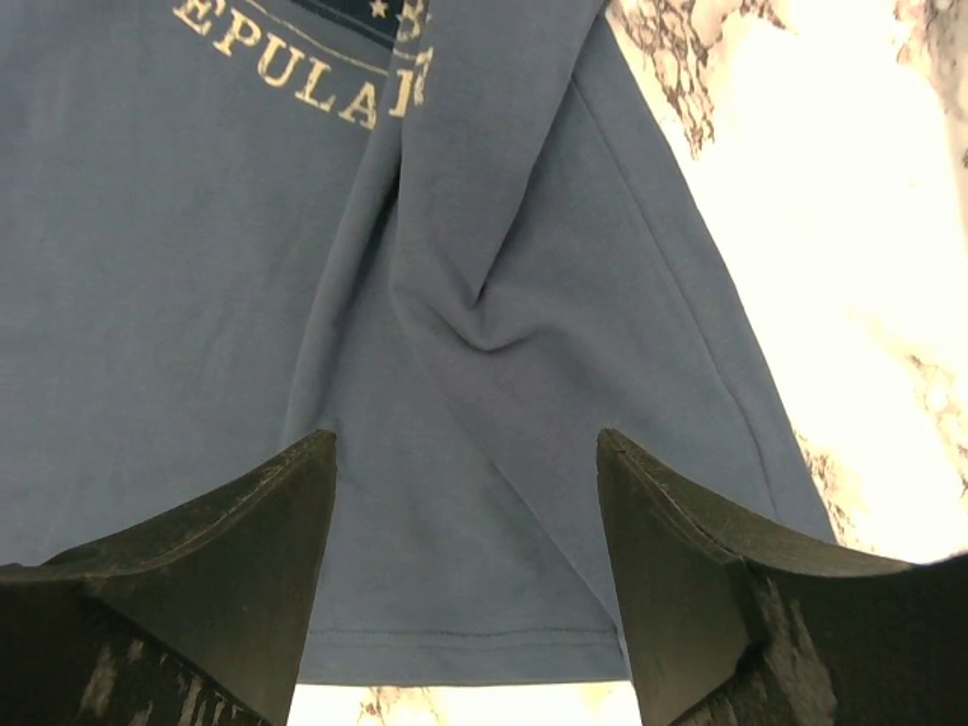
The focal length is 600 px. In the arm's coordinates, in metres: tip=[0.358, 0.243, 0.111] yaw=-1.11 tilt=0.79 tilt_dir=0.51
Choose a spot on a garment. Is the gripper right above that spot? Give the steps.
Garment: at (428, 245)
Spot straight below the gripper: (479, 406)
Error right in the picture ≈ -0.016 m
Error up in the picture ≈ 0.056 m
Picture right, in the arm's axes = (cos(yaw), sin(yaw)) = (cos(-1.11), sin(-1.11)) = (0.445, -0.896)
Picture up, in the arm's axes = (-sin(yaw), cos(yaw)) = (0.896, 0.445)
Move = error right · picture right + error up · picture up = -0.016 · (0.445, -0.896) + 0.056 · (0.896, 0.445) = (0.043, 0.039) m
Target = tip + move = (0.358, 0.243) + (0.043, 0.039) = (0.401, 0.282) m
Length of the move = √(0.043² + 0.039²) = 0.058 m
Lined up (within 0.02 m)? 0.058 ≥ 0.02, so no
